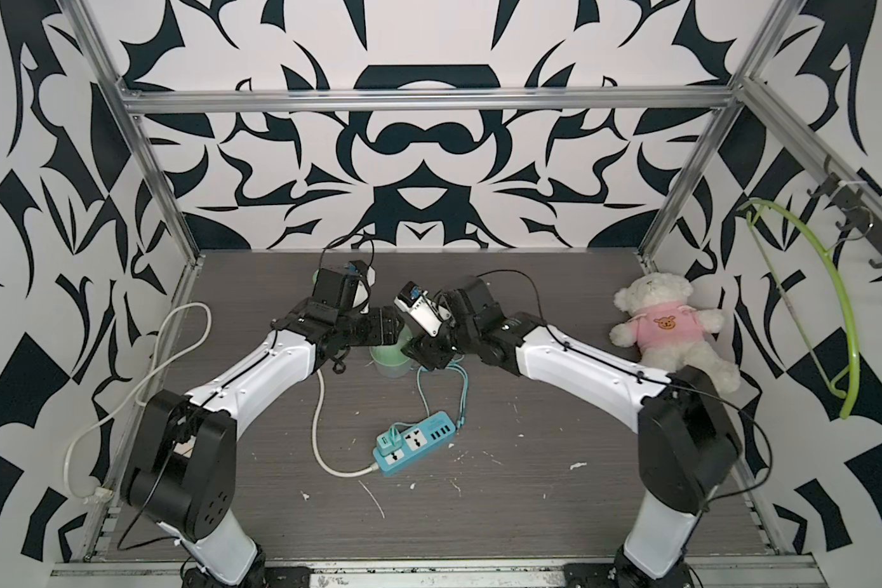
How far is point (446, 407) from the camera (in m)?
0.944
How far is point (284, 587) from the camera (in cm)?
75.2
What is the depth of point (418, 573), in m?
0.779
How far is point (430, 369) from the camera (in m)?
0.816
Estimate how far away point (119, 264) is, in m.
0.967
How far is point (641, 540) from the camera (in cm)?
62.7
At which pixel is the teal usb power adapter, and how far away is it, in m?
(387, 442), 0.829 m
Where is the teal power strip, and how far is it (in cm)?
(431, 434), 88.7 cm
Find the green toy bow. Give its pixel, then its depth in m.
(750, 208), 0.906 m
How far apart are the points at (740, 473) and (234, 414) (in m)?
0.956
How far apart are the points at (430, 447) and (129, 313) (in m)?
0.676
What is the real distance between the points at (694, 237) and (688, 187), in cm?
11.5
